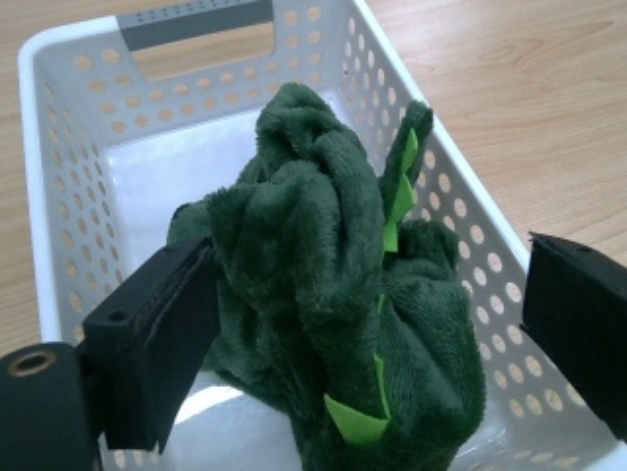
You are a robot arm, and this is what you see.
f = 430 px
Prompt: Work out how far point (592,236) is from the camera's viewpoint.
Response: Roughly 24.6 centimetres.

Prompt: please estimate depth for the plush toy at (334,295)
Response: That's 12.0 centimetres.

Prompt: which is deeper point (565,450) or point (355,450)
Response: Point (565,450) sits farther back.

